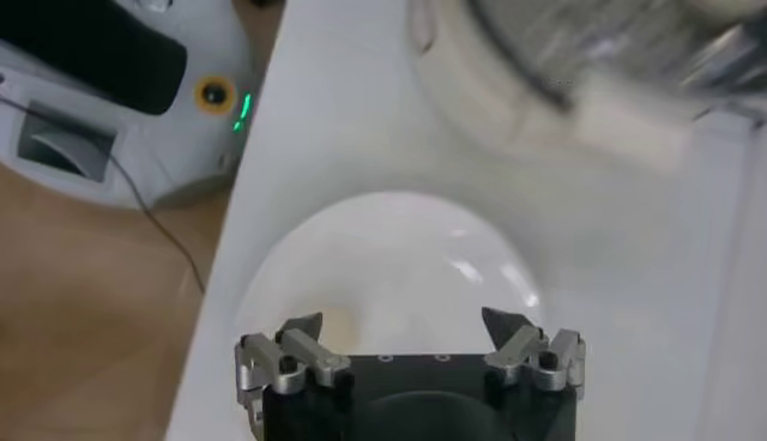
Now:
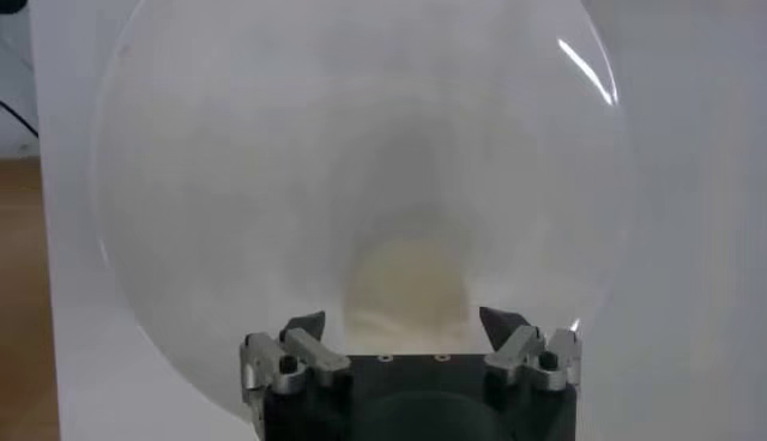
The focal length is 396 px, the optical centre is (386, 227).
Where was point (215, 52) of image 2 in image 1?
[315, 258]
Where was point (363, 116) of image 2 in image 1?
[387, 304]
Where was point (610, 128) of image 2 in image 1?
hidden
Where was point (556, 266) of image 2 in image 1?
hidden
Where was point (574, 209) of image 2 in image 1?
hidden
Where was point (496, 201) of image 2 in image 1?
hidden
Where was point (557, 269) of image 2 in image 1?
hidden
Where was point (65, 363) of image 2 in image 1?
[178, 412]
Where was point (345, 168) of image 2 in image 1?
[369, 331]
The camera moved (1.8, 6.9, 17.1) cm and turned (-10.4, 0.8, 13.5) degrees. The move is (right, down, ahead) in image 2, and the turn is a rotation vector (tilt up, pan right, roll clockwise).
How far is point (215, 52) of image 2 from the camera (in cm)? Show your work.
In image 1: (315, 258)
Lens distortion: small
With the camera's turn undone = (315, 258) rotated by (10.4, -0.8, -13.5) degrees = (310, 203)
Parallax in y = 203 − 52 = 151 px
Pixels from centre = 203 − 227 = -24 px
Depth = (focal length × move down − pixels from centre × move ahead) ÷ parallax = (396 × 6.9 − (-24) × 17.1) ÷ 151 = (2732.4 − (-410.4)) ÷ 151 = 3142.8 ÷ 151 = 20.8 cm
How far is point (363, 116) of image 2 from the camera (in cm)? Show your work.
In image 1: (387, 304)
Lens distortion: small
With the camera's turn undone = (387, 304) rotated by (10.4, -0.8, -13.5) degrees = (391, 230)
Parallax in y = 230 − 116 = 114 px
Pixels from centre = 230 − 227 = 3 px
Depth = (focal length × move down − pixels from centre × move ahead) ÷ parallax = (396 × 6.9 − 3 × 17.1) ÷ 114 = (2732.4 − 51.3) ÷ 114 = 2681.1 ÷ 114 = 23.5 cm
